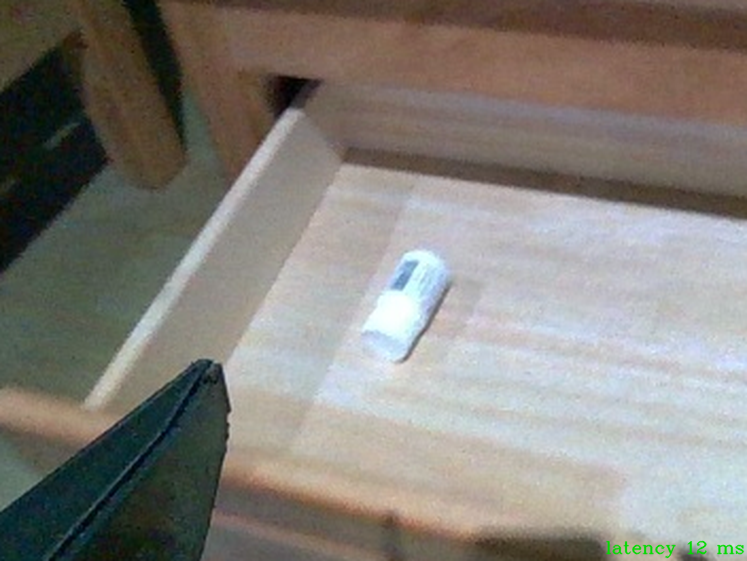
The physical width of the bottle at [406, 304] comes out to 2.9 cm.
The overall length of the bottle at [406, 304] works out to 6.2 cm.
